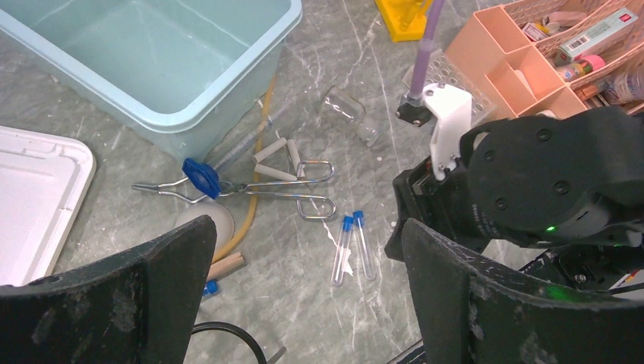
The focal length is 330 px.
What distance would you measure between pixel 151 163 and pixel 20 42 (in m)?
0.16

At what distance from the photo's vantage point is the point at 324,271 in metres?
0.39

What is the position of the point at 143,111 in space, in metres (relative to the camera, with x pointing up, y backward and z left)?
(0.058, -0.261, 0.142)

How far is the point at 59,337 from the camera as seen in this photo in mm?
61

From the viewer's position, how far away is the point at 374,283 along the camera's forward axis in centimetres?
39.7

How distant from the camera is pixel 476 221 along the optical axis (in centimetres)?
24.7

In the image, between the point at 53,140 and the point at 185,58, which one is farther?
the point at 185,58

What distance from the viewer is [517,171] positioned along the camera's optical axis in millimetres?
162

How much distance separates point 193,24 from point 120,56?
0.350 feet

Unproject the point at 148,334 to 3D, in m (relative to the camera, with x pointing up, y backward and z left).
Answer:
(-0.043, -0.092, 0.049)

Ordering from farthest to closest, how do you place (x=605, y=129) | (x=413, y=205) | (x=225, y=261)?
1. (x=225, y=261)
2. (x=413, y=205)
3. (x=605, y=129)

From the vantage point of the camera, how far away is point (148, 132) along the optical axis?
347mm

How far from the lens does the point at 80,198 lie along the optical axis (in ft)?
1.15

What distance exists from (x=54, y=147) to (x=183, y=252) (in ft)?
1.21

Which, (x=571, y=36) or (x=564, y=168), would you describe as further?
(x=571, y=36)

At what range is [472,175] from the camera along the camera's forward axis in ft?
0.59

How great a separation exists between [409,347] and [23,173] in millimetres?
474
